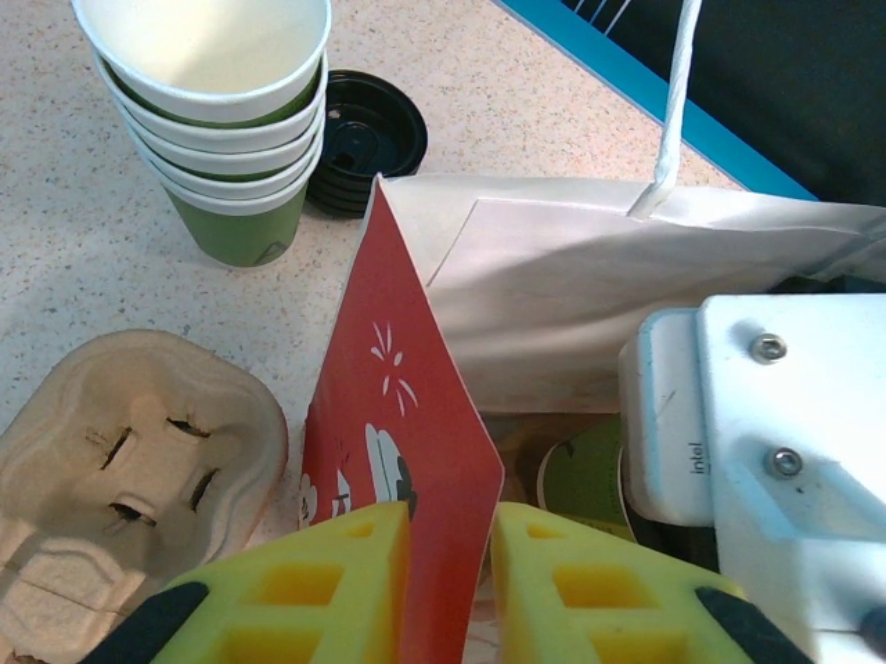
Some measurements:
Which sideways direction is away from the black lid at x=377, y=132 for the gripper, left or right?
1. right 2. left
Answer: 1.
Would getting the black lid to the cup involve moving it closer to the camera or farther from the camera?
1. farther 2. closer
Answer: 2.
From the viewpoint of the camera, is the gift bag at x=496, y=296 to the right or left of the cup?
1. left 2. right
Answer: 2.
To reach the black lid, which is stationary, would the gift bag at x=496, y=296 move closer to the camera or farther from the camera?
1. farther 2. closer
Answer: 1.
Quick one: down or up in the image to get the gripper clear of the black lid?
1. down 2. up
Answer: 1.
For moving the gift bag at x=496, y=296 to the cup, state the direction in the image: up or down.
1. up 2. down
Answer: 1.
